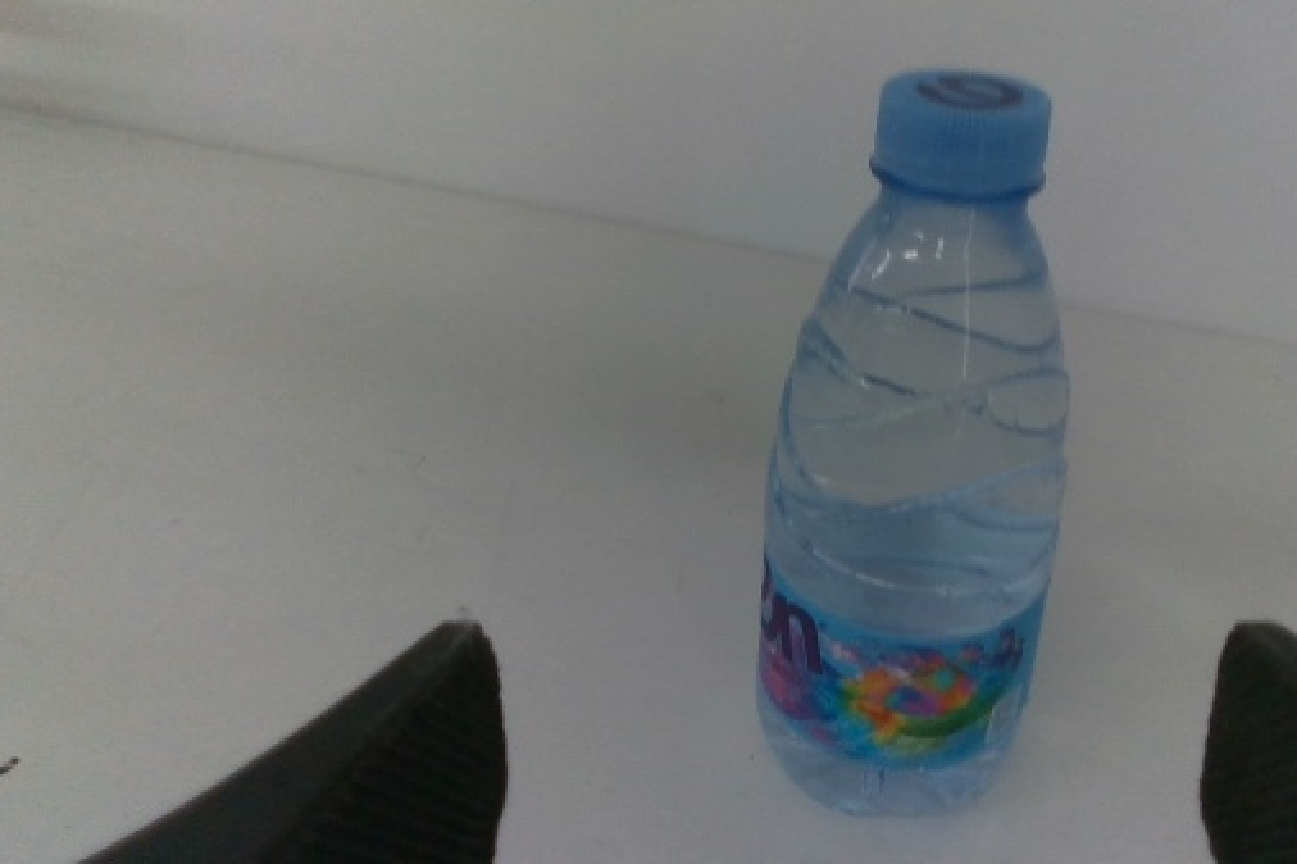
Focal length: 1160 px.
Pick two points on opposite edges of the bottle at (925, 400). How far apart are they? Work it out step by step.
Actual size ~ 15.8 cm
Edge pixels: (874, 812), (966, 71)
Apparent size = sqrt((966 - 874)**2 + (812 - 71)**2) = 747 px
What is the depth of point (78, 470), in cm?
36.4
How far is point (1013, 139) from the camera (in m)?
0.198
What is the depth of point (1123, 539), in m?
0.368
